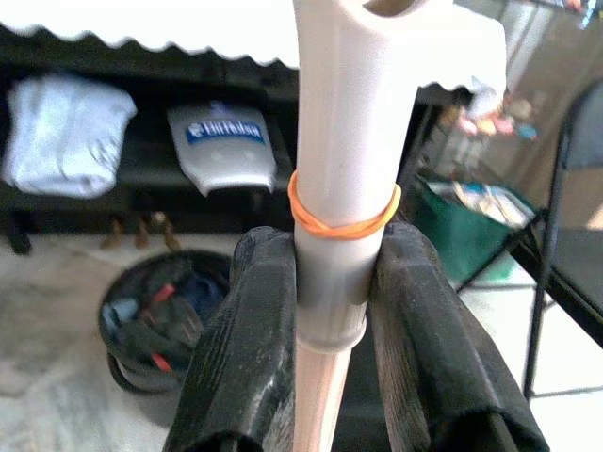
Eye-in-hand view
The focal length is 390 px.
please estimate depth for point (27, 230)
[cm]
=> Depth: 101.1 cm.
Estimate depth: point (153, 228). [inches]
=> 42.6 in.
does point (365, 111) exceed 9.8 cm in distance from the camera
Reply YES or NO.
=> NO
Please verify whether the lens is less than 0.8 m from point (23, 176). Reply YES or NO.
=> YES
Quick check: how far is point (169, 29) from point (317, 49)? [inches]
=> ~23.2 in
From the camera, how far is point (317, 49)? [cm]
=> The depth is 6.0 cm.
